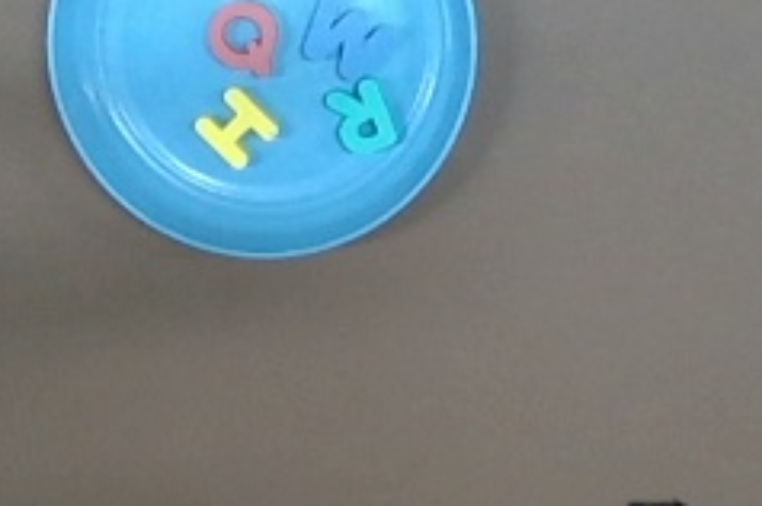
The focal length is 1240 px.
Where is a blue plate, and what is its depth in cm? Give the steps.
Position in the image: (264, 4)
Endpoints: (49, 44), (475, 44)
Size in pixels = 475 - 49 = 426 px
True size: about 19.7 cm
Depth = focal length * true size / size in pixels = 1240 * 19.7 / 426 = 57.3 cm
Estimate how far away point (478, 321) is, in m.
0.60
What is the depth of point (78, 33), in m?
0.58
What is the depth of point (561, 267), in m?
0.60
